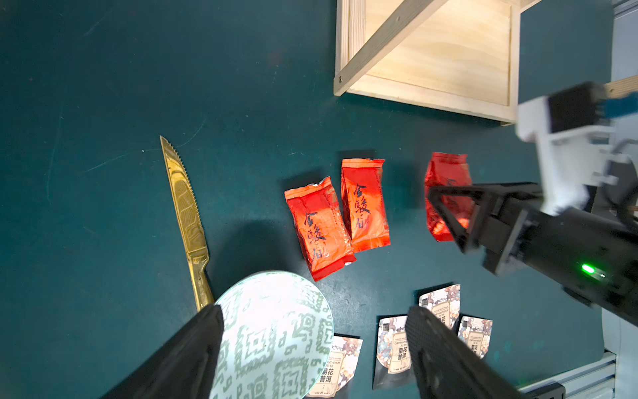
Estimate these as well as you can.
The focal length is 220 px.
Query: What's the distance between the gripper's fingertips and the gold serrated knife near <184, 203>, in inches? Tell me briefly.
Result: Around 7.1 inches, I'd say.
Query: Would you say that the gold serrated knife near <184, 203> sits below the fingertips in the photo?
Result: No.
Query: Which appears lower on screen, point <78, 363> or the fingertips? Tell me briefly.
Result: Point <78, 363> is lower in the picture.
